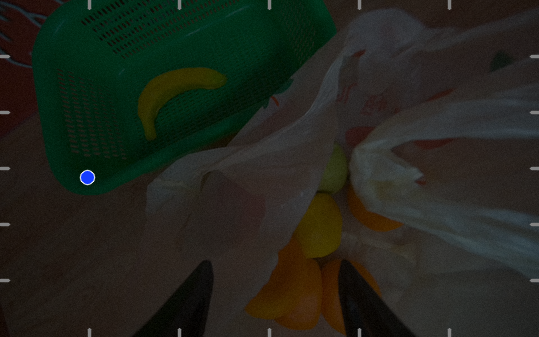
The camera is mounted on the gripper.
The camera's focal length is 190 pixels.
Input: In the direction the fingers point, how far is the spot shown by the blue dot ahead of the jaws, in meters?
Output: about 0.143m
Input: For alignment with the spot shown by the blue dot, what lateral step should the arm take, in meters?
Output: 0.229m left
